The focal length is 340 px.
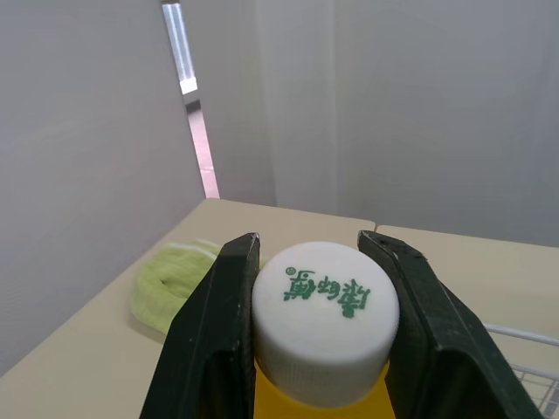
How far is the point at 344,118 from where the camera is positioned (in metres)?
0.785

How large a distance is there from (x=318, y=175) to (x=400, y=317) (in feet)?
2.604

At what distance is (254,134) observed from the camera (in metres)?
0.812

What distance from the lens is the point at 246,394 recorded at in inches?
2.48

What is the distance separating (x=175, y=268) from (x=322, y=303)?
40.5 centimetres

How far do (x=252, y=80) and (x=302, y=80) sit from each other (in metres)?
0.109

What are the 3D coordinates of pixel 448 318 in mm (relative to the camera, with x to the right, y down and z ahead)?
(30, 19, 61)

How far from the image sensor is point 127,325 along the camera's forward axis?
487 mm

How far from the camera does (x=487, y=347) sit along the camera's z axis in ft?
0.190

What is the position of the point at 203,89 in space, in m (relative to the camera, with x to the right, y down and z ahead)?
(-0.188, -0.286, 0.816)

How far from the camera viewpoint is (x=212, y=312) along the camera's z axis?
0.204 feet

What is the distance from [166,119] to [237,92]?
16.8 cm

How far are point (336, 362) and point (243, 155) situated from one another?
82.5 centimetres

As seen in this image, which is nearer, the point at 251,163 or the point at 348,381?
the point at 348,381

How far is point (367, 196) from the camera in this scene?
85.0 centimetres

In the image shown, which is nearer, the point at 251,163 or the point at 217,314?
the point at 217,314

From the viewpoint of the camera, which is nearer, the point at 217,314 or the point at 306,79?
the point at 217,314

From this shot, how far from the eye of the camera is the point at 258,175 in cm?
87.4

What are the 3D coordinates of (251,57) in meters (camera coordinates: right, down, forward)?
(-0.065, -0.322, 0.722)

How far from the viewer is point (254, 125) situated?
2.617 feet
